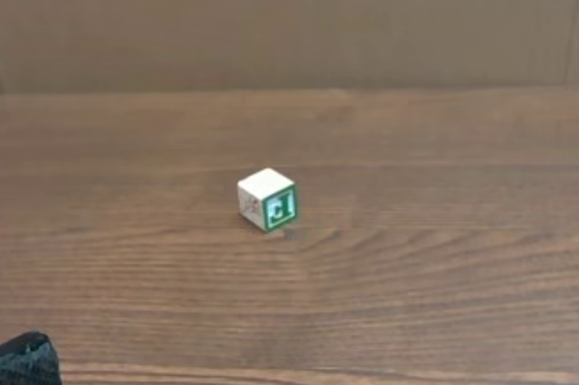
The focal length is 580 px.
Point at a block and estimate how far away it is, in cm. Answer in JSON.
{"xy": [267, 188], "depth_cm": 39.6}
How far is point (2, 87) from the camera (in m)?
0.70
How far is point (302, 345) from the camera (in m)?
0.31
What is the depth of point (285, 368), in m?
0.30
